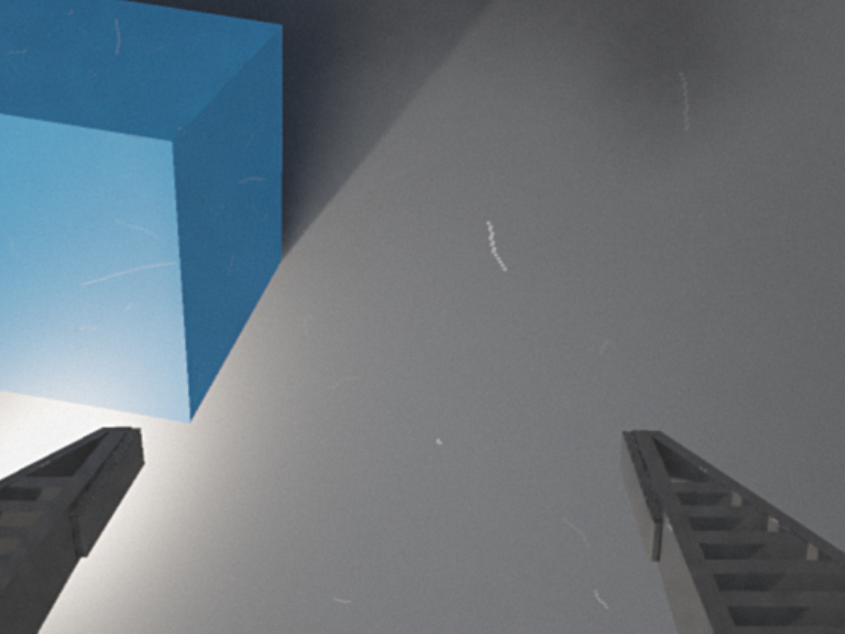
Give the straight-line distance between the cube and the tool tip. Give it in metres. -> ~0.05 m
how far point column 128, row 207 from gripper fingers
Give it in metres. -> ~0.05 m
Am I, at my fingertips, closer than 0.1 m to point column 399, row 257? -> yep
